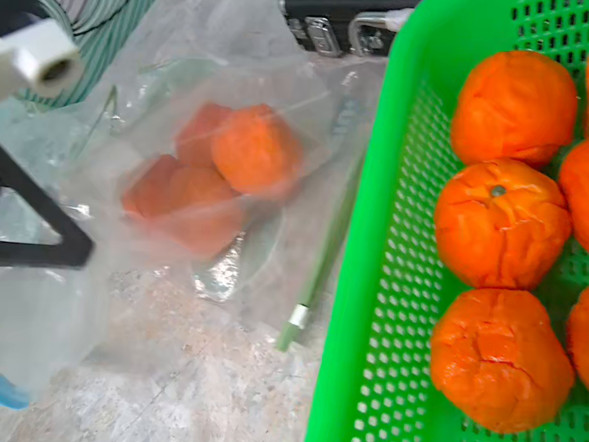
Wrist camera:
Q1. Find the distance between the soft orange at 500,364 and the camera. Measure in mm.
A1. about 201 mm

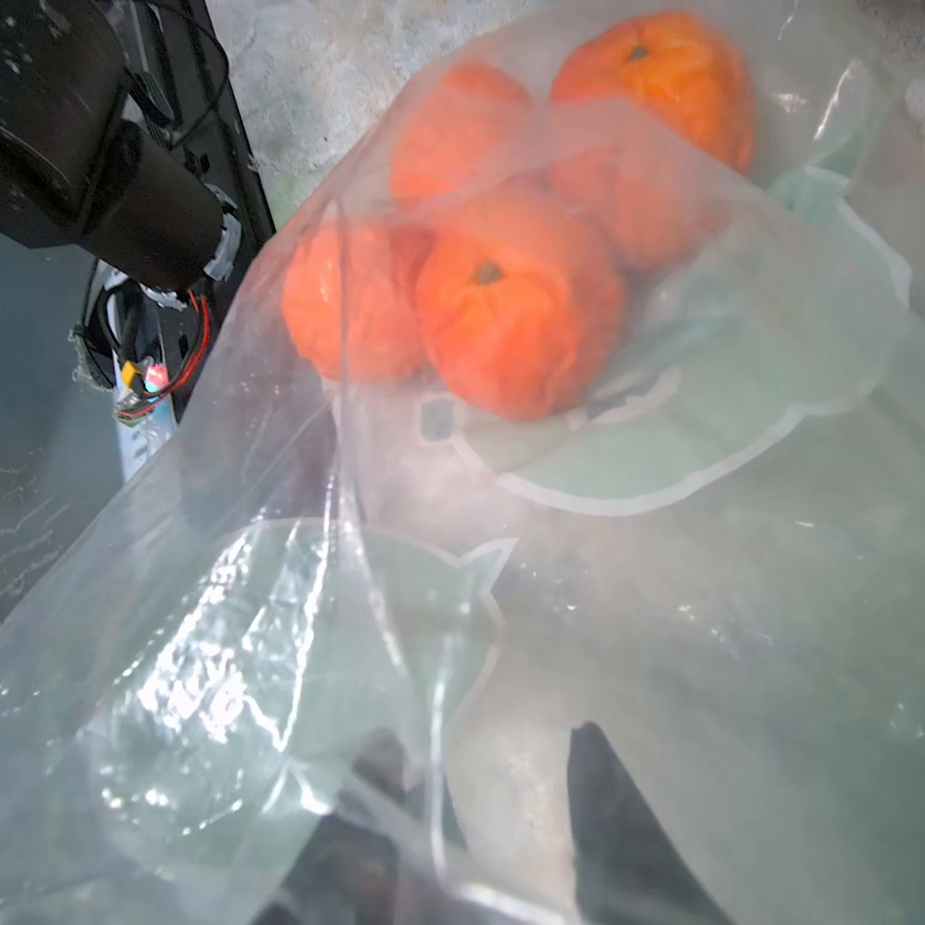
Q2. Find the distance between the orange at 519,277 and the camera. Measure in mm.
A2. about 176 mm

